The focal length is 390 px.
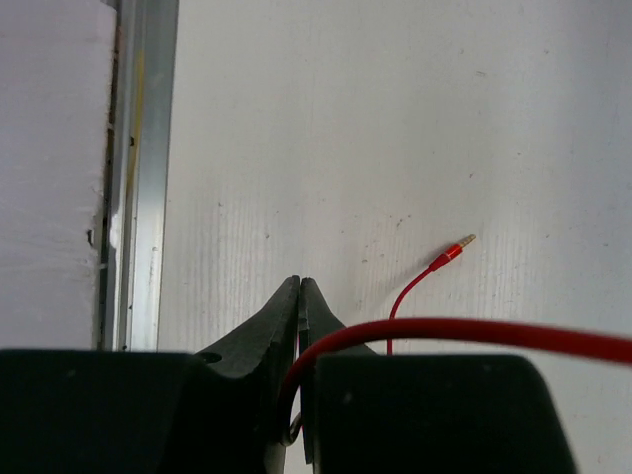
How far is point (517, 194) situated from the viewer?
0.255 m

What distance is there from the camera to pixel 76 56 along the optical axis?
10.32 inches

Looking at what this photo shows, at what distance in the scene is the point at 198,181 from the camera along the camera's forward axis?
0.261m

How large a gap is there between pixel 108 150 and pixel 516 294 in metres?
0.288

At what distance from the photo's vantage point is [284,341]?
8.7 cm

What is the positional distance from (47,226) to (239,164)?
13.6 cm

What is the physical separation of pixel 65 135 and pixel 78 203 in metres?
0.047

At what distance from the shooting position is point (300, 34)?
0.260m

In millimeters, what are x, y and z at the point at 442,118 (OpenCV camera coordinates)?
(83, -78, 257)

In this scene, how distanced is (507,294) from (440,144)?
0.108 metres

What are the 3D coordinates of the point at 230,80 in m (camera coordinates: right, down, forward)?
(-0.057, -0.104, 0.261)

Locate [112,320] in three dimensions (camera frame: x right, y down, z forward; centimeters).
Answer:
(-13.8, 5.7, 26.3)

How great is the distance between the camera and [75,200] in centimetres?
26.1

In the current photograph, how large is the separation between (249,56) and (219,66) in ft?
0.069

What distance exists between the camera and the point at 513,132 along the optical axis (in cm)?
25.5

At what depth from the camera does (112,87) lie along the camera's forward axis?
0.263 m

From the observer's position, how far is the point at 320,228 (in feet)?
0.847

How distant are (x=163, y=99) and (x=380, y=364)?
0.274 metres
